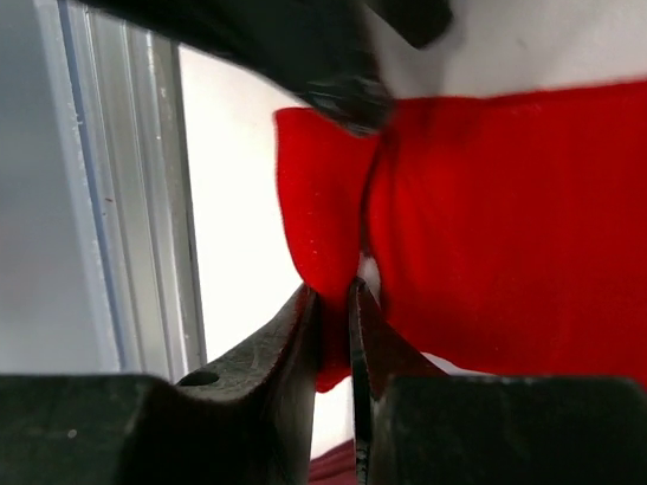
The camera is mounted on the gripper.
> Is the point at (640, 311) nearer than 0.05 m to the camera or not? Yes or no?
No
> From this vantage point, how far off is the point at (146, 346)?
~0.280 m
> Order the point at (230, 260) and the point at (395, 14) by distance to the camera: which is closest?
The point at (395, 14)
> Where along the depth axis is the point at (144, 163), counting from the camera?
~0.228 m
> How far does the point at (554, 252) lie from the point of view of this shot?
~0.118 m
